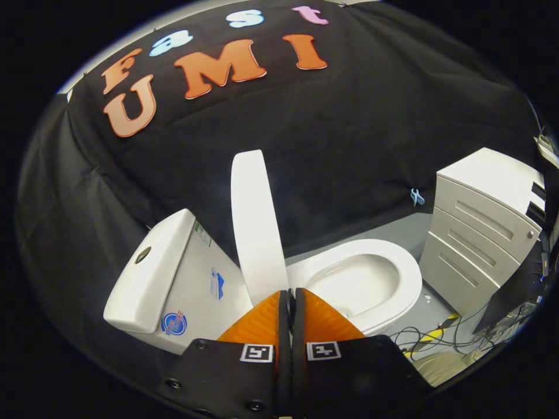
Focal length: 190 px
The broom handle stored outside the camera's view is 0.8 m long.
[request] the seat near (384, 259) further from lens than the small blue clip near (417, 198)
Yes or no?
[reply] No
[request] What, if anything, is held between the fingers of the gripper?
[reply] Nothing
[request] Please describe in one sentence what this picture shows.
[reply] A wide-angle view shows a gripper with orange fingers in front of a white toilet, with a white drawer cabinet to the right and a black cloth backdrop bearing coloured letters.
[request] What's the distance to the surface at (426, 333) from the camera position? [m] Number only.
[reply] 0.427
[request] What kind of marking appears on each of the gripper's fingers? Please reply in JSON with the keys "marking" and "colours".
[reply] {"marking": "square fiducial tag", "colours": ["black", "white"]}
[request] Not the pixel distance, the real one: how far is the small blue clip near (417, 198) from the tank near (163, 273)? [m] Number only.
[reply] 1.466
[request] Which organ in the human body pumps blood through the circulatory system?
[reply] The heart
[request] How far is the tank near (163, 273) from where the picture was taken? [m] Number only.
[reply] 0.253
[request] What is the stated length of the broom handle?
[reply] 0.8 m
